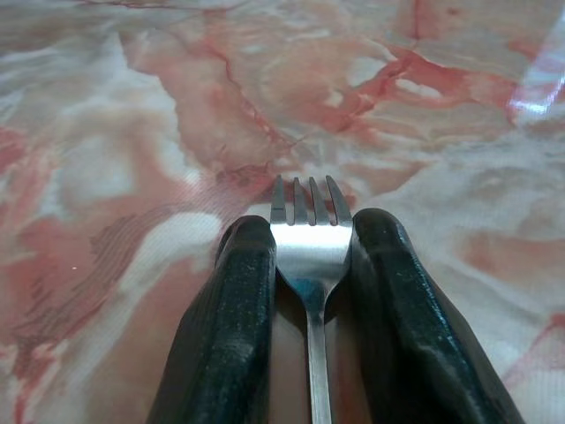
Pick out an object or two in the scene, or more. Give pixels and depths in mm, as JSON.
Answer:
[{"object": "silver steel fork", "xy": [309, 236], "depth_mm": 107}]

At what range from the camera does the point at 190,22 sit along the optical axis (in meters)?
0.25

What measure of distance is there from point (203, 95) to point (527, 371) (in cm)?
17.1

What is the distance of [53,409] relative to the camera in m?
0.09

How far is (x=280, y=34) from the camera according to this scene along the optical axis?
9.23 inches

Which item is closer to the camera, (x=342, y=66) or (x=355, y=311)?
(x=355, y=311)

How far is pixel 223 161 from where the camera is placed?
0.486ft

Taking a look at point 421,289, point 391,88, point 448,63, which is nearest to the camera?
point 421,289

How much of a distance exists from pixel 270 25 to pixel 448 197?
0.18 m

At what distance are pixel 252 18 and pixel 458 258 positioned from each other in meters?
0.22

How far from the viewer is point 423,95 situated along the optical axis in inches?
7.21

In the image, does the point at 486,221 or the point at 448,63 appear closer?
the point at 486,221

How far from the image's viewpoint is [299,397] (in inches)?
3.27

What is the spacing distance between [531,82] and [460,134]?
0.07m

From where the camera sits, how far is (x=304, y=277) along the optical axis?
0.325ft

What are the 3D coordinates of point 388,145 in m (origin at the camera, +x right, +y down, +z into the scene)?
(0.044, -0.029, 0.155)

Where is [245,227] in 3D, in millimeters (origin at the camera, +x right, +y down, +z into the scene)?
(-11, 5, 101)

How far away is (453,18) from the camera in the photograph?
0.837ft
